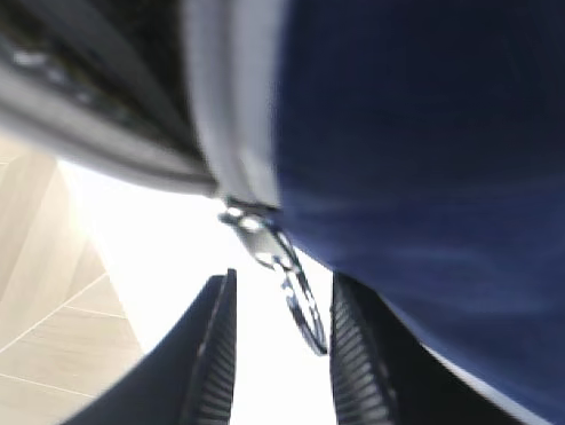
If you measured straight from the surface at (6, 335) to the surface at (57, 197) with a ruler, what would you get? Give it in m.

roughly 0.290 m

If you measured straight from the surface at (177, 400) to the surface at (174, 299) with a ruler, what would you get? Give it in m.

roughly 0.125 m

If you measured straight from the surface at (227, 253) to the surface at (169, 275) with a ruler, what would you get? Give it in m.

roughly 0.023 m

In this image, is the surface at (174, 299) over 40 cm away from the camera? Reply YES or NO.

NO

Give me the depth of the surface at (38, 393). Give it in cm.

roughly 102.6 cm

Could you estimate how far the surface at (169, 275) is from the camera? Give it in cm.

roughly 20.1 cm

